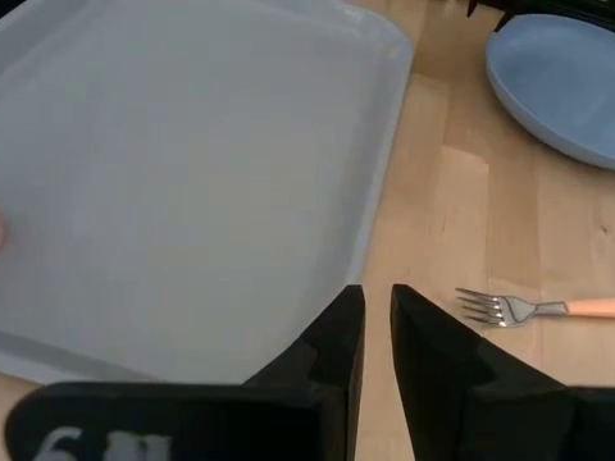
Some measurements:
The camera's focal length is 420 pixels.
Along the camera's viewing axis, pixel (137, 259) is 29.3cm out.
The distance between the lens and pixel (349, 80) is 43.7cm.
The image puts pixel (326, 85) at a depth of 42.8cm.
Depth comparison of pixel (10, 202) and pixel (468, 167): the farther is pixel (468, 167).
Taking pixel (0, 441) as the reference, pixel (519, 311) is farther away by 7.8cm.
